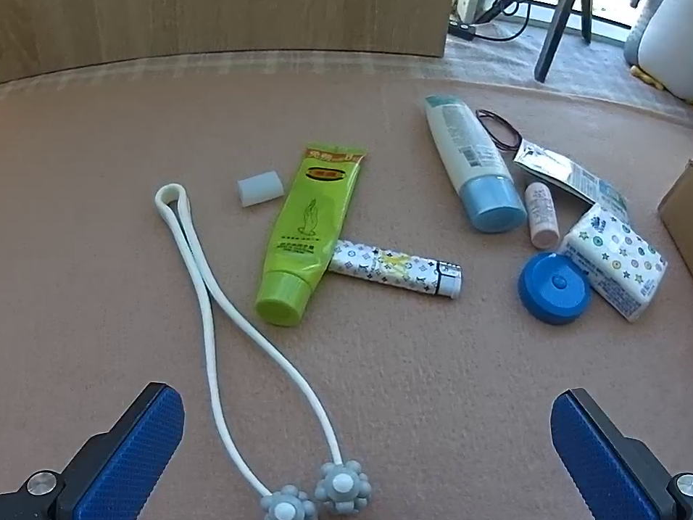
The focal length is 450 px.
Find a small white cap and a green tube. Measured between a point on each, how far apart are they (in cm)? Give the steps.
Small white cap: pixel (259, 188), depth ~ 29.8 cm
Green tube: pixel (307, 228), depth ~ 28.0 cm
Offset across the image ~ 4.6 cm
Depth offset = 29.8 - 28.0 = 1.8 cm
Total distance = sqrt(offset across the image**2 + depth offset**2) = sqrt(4.6**2 + 1.8**2) = 4.9 cm
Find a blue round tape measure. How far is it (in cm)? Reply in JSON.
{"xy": [553, 289], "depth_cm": 26.9}
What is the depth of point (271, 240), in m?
0.272
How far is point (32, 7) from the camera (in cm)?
33.4
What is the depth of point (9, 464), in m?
0.177
